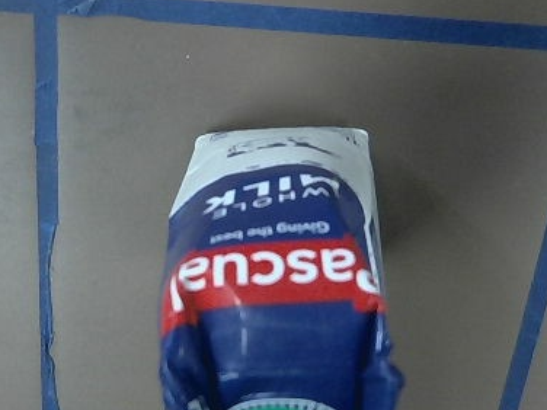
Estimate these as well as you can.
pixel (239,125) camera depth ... 30.3 cm
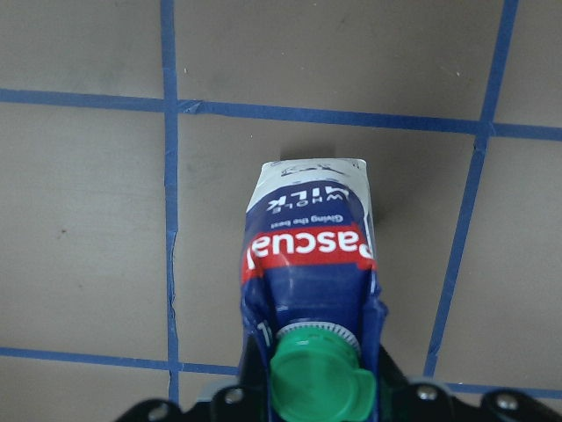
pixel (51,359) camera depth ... 38.9 cm
